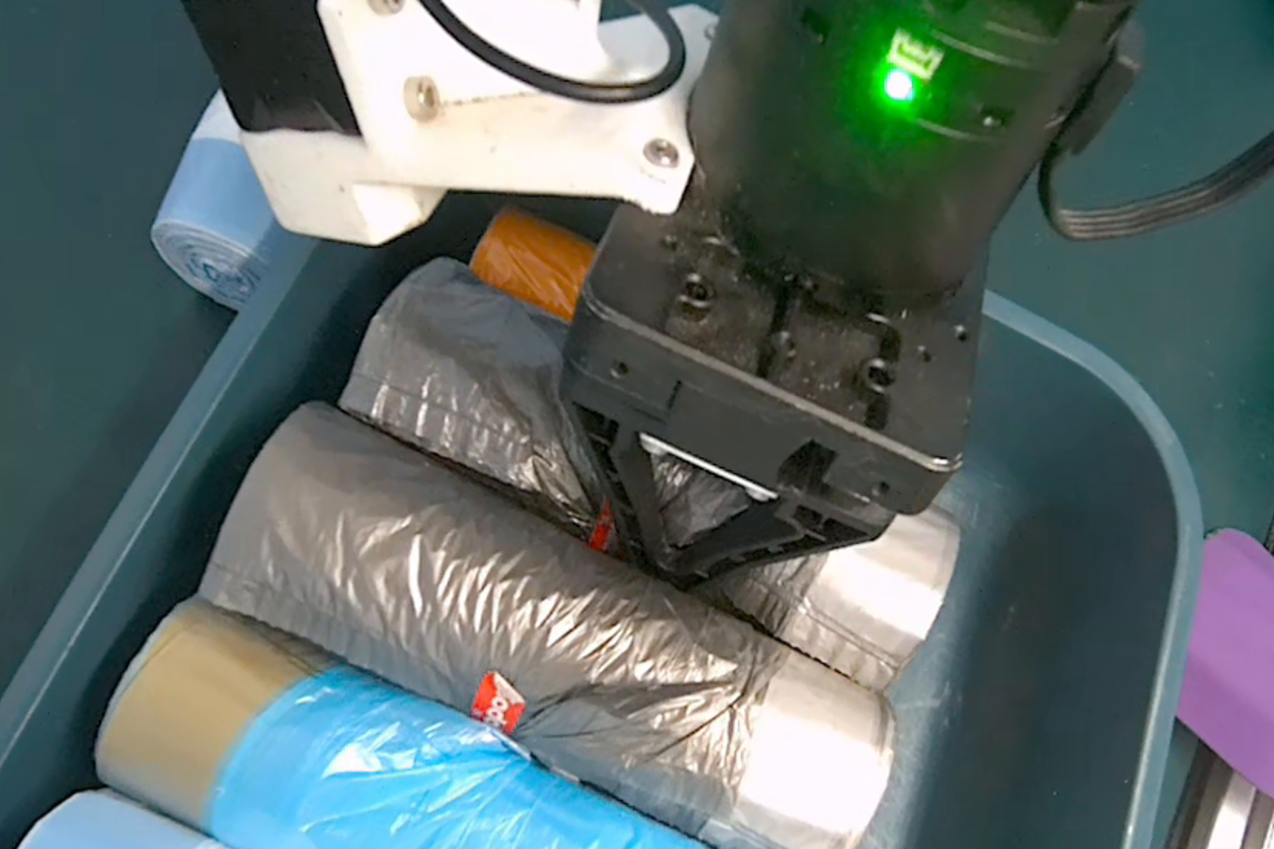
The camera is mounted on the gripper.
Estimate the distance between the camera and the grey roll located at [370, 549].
21.9 cm

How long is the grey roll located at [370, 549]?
15.1 cm

